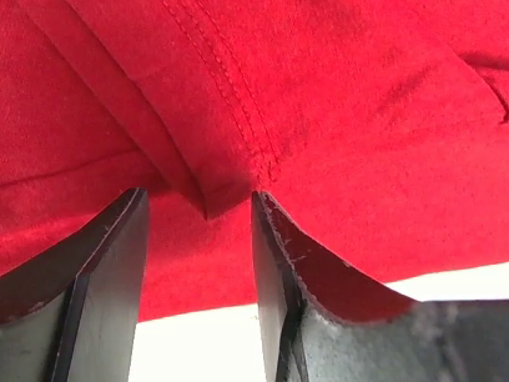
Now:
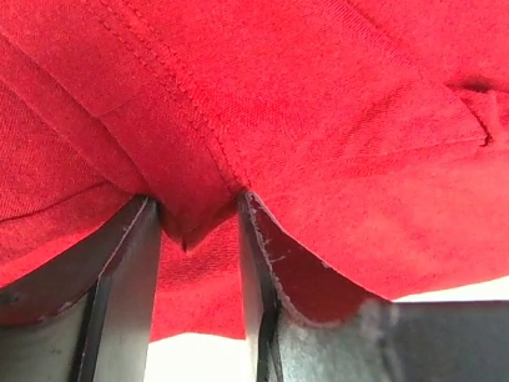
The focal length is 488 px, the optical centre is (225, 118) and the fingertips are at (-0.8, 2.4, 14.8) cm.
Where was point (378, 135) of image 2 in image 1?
[403, 113]
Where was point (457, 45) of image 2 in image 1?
[483, 24]
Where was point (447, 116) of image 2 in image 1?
[469, 95]
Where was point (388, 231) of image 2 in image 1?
[408, 207]
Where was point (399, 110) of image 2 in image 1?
[425, 89]
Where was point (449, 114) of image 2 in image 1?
[472, 92]
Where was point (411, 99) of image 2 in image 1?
[436, 78]
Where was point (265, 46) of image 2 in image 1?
[300, 20]
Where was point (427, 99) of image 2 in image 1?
[451, 78]
